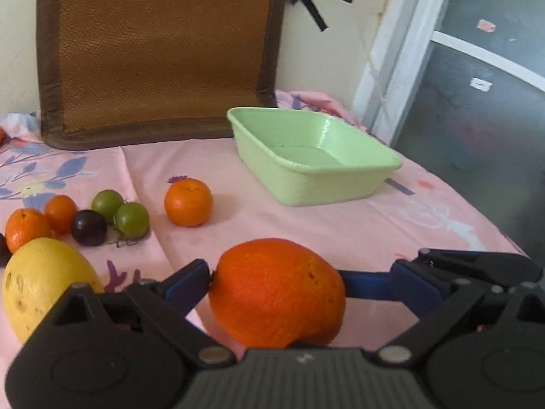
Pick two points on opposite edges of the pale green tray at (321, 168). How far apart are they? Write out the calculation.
Real size ~ 18.5 cm
Edge pixels: (238, 153), (400, 166)
Size in the image = sqrt((400 - 238)**2 + (166 - 153)**2) = 163 px
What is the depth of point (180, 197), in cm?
22.4
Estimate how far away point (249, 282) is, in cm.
12.5
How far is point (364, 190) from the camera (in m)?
0.340
